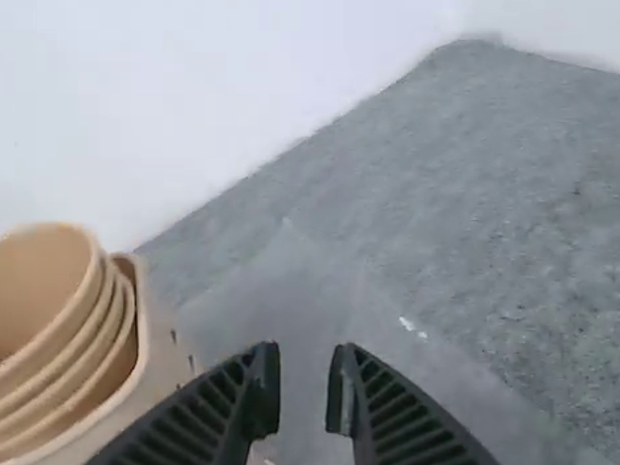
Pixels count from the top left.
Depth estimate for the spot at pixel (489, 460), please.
Approximately 8.9 centimetres
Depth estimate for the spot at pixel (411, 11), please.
Approximately 58.5 centimetres
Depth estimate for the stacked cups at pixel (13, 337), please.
Approximately 21.9 centimetres
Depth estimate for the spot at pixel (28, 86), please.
Approximately 43.5 centimetres
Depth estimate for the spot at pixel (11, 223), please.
Approximately 46.9 centimetres
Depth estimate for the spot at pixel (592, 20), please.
Approximately 50.8 centimetres
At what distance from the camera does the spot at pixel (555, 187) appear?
Approximately 40.6 centimetres
